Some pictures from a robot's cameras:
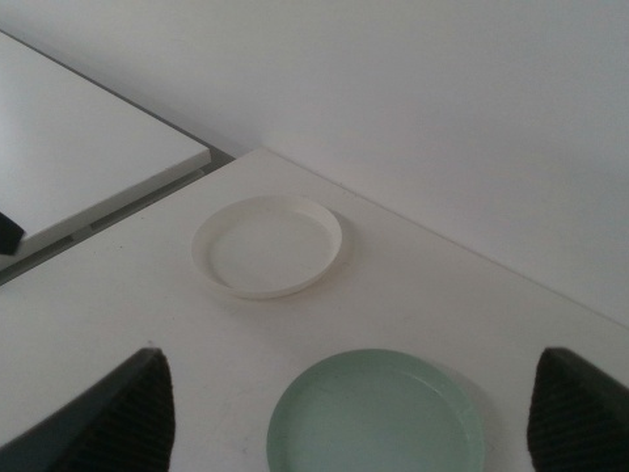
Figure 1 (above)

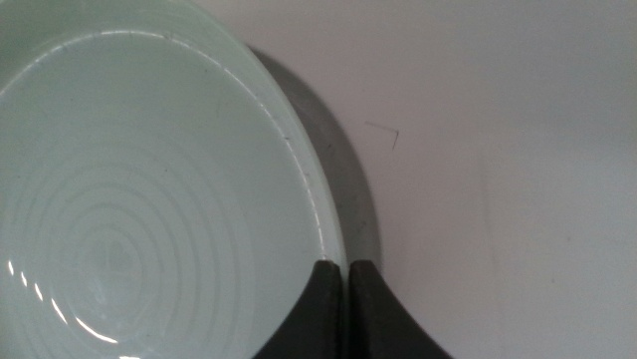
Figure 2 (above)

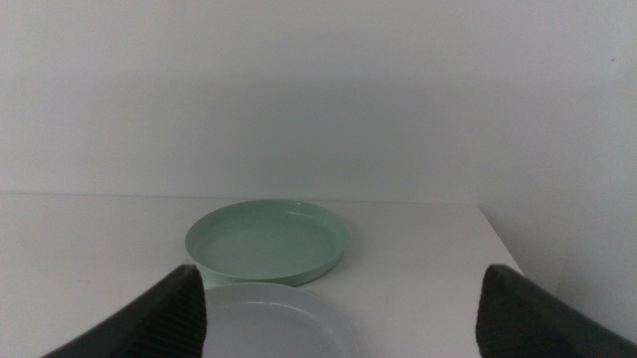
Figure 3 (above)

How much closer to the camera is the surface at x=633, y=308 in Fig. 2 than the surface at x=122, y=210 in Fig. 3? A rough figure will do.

45 centimeters

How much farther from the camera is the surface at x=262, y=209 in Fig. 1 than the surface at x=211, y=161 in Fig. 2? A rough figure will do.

61 centimeters

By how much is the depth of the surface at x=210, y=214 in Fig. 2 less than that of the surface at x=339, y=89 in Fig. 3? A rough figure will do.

44 centimeters

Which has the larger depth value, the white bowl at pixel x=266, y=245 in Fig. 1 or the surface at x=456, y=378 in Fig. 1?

The white bowl at pixel x=266, y=245 in Fig. 1

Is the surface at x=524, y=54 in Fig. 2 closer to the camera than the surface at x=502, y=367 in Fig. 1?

Yep

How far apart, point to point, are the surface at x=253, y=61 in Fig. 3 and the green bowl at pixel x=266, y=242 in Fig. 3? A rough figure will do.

23 centimeters

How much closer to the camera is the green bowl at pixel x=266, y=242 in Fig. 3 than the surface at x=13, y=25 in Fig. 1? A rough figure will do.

82 centimeters

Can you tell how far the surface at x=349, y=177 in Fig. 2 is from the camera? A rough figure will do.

18 centimeters

